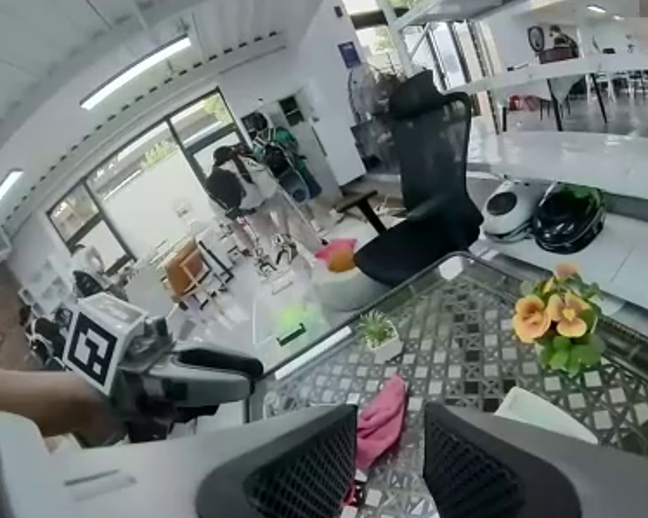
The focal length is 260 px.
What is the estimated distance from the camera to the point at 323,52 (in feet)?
12.083

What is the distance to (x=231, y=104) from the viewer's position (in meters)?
3.683

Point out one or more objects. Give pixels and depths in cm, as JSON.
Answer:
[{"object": "calculator", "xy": [541, 413], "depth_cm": 19.3}, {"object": "cloth", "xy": [382, 420], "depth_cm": 33.3}]

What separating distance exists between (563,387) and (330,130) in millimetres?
4293

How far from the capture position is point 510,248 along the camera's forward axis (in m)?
1.147

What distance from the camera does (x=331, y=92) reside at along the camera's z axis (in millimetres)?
3834

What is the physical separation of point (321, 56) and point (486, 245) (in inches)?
161.24

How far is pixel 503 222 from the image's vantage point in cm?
114.4

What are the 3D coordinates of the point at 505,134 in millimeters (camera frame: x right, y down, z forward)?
(1103, -835, 1320)

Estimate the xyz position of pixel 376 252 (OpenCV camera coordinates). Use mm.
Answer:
(252, -36, 1243)

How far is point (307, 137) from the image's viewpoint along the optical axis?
3.828 metres

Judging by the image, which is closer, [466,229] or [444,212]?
[444,212]

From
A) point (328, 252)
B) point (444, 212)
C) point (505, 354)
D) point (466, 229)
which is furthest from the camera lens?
point (328, 252)

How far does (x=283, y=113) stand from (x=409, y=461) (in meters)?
4.236

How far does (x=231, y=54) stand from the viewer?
3.432 m

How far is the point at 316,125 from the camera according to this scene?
3880 millimetres

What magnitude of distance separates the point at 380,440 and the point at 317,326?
3.688 ft

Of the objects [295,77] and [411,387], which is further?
[295,77]
